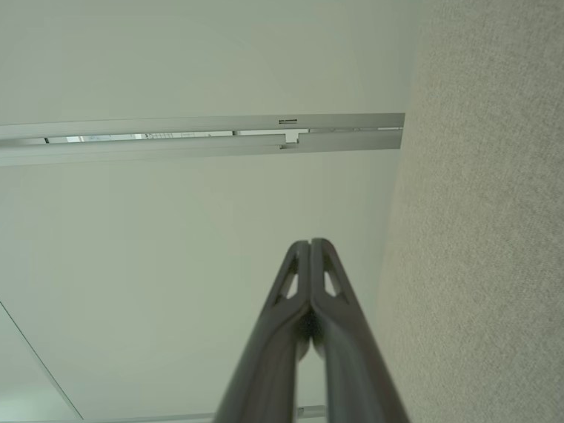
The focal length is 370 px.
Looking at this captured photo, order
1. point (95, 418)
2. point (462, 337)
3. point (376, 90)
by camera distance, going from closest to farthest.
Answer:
point (462, 337), point (376, 90), point (95, 418)

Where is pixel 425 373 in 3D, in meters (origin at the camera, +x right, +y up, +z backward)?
(0.130, -0.147, -0.318)

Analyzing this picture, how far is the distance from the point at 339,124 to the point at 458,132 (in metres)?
0.471

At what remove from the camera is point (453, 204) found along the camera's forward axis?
10.26 inches

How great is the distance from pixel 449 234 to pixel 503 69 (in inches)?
4.64

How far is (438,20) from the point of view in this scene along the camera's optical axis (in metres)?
0.293

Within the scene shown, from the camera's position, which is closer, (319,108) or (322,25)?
(322,25)

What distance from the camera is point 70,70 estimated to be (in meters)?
0.626

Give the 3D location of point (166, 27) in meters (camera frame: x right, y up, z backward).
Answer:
(-0.185, 0.298, -0.601)

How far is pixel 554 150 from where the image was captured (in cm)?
16.2

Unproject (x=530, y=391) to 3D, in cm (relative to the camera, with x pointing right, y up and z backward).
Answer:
(13.1, -9.5, -18.1)

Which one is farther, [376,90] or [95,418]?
[95,418]

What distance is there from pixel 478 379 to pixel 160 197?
652 millimetres

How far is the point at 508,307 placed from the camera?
7.80 inches

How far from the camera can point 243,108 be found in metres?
0.682

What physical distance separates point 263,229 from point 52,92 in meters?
0.462

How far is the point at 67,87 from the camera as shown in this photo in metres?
0.638

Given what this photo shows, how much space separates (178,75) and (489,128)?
1.822ft

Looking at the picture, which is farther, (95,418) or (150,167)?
(95,418)

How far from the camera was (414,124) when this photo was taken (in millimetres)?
354

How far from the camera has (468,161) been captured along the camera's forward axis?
23.9 centimetres

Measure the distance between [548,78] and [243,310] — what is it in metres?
0.852

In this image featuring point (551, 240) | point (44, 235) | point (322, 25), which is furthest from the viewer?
point (44, 235)
